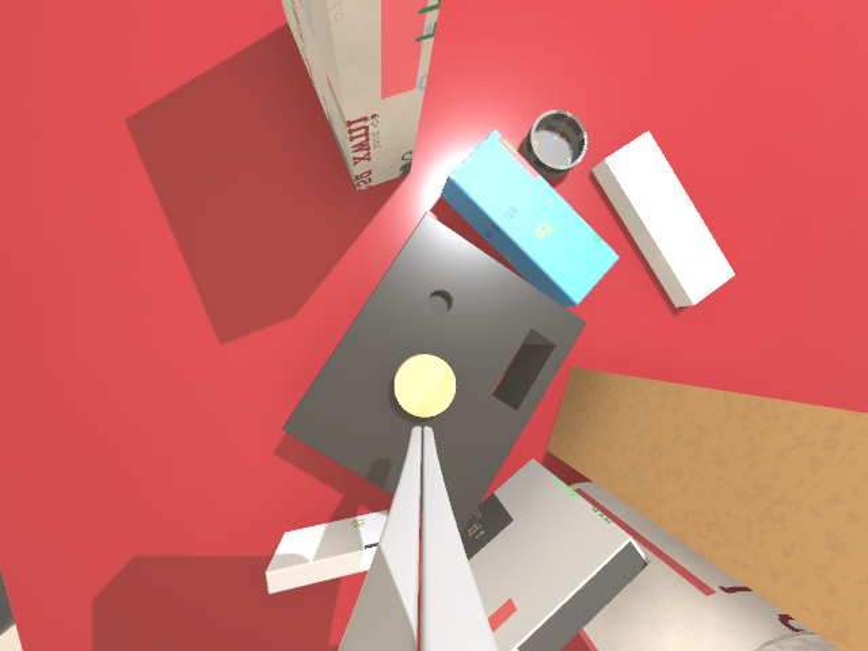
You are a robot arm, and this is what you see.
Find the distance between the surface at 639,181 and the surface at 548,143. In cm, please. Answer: 6
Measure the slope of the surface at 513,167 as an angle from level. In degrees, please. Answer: 0
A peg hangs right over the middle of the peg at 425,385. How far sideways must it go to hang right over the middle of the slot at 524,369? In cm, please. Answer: 5
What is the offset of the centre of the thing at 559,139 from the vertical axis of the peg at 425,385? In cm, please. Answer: 15
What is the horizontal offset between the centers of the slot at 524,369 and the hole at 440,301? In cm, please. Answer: 5
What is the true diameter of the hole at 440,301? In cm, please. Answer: 1
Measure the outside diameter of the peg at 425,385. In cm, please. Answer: 3
